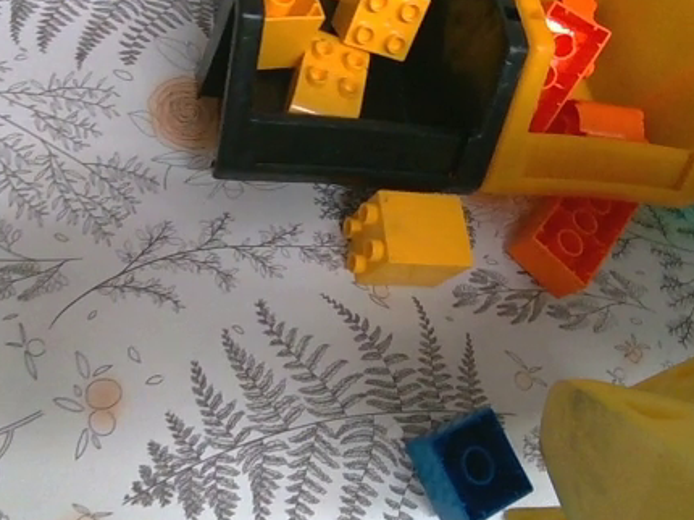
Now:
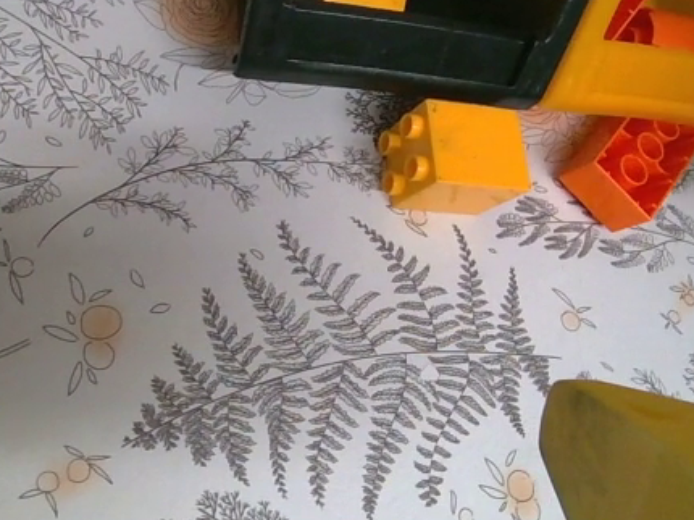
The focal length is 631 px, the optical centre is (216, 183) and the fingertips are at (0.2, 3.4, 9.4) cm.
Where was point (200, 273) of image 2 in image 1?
[189, 348]
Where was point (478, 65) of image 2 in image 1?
[422, 159]
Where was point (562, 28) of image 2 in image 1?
[490, 126]
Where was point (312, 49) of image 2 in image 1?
[276, 153]
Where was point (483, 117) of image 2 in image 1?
[429, 203]
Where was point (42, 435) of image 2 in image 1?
[54, 495]
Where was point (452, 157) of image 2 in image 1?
[402, 239]
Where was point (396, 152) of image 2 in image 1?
[357, 235]
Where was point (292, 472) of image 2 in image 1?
out of view
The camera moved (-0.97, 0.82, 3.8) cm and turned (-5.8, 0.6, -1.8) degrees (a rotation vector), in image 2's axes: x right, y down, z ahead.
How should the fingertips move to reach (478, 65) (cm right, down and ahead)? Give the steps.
Match in image 1: (422, 159)
Lens distortion: small
With the camera's turn undone = (422, 159) rotated by (5.8, -0.6, 1.8) degrees = (418, 101)
Parallax in x = 418 − 478 = -60 px
Pixels from centre = 418 − 216 = 202 px
Depth = (focal length × move right − pixels from centre × move ahead) ÷ parallax = (631 × (-0.97) − 202 × 3.8) ÷ (-60) = (-612.07 − 767.6) ÷ (-60) = -1379.67 ÷ (-60) = 23.0 cm
Right of the camera = (x − centre x) × depth ÷ focal length = (478 − 216) × 23.0 ÷ 631 = 9.5 cm
Down from the camera = (y − centre y) × depth ÷ focal length = (65 − 183) × 23.0 ÷ 631 = -4.3 cm
Offset = (right, down, depth) − fingertips = (9.5, -4.3, 23.0) − (0.2, 3.4, 9.4) = (9.3, -7.7, 13.6) cm
Between the fingers? no
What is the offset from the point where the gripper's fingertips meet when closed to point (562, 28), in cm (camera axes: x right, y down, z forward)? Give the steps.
Match in image 1: (490, 126)
Lens distortion: small
With the camera's turn undone = (490, 126) rotated by (5.8, -0.6, 1.8) degrees = (489, 70)
Parallax in x = 489 − 562 = -73 px
Pixels from centre = 489 − 216 = 273 px
Depth = (focal length × move right − pixels from centre × move ahead) ÷ parallax = (631 × (-0.97) − 273 × 3.8) ÷ (-73) = (-612.07 − 1037.4) ÷ (-73) = -1649.47 ÷ (-73) = 22.6 cm
Right of the camera = (x − centre x) × depth ÷ focal length = (562 − 216) × 22.6 ÷ 631 = 12.4 cm
Down from the camera = (y − centre y) × depth ÷ focal length = (28 − 183) × 22.6 ÷ 631 = -5.6 cm
Offset = (right, down, depth) − fingertips = (12.4, -5.6, 22.6) − (0.2, 3.4, 9.4) = (12.2, -9.0, 13.2) cm
Between the fingers? no
